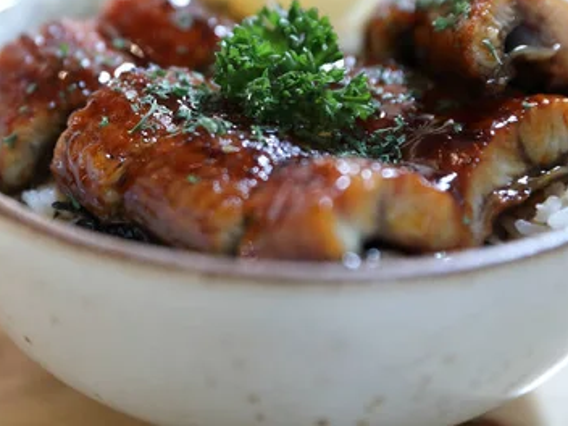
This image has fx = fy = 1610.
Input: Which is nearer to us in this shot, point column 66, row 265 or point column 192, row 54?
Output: That would be point column 66, row 265.
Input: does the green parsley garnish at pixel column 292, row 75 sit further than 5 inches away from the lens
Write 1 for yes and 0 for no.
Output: 1
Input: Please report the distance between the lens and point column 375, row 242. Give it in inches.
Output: The depth is 11.3 inches.
